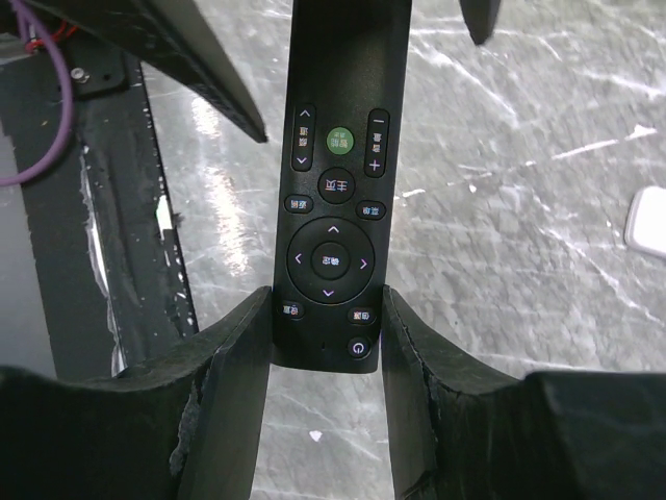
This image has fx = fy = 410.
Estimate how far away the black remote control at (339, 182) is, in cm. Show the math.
Physical size ≈ 3.8 cm
Endpoints: (281, 178), (393, 187)
Apparent size = sqrt((393 - 281)^2 + (187 - 178)^2) = 112 px
Depth = focal length * physical size / apparent size = 410 * 3.8 / 112 = 13.9 cm
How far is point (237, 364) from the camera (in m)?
0.099
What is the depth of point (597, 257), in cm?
34.7
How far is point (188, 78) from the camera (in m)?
0.124
